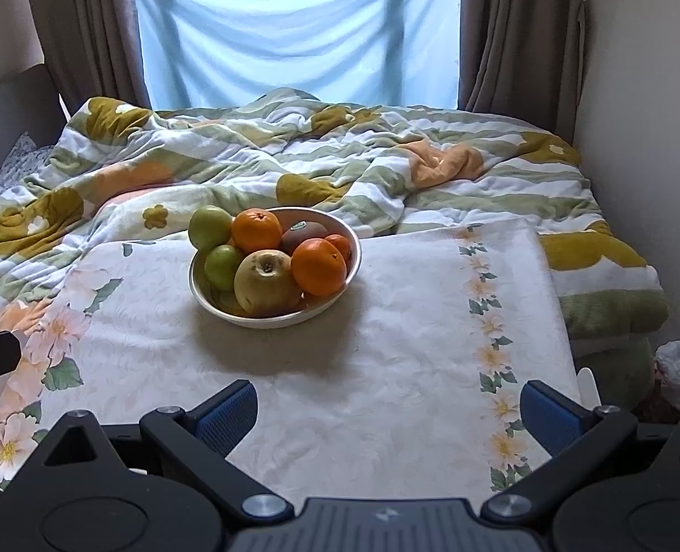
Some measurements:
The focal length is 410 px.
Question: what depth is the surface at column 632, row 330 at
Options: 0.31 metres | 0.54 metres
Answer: 0.54 metres

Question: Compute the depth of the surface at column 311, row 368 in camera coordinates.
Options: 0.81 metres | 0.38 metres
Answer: 0.38 metres

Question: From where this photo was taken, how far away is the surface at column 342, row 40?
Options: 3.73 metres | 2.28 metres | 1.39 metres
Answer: 1.39 metres

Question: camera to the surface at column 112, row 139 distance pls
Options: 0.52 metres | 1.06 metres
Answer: 1.06 metres

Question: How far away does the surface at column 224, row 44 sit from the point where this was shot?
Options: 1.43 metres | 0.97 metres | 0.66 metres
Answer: 1.43 metres

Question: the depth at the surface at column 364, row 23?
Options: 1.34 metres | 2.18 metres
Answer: 1.34 metres

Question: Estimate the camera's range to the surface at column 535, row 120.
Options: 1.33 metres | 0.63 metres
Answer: 1.33 metres

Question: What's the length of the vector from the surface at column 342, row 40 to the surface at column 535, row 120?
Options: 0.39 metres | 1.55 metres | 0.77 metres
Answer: 0.77 metres

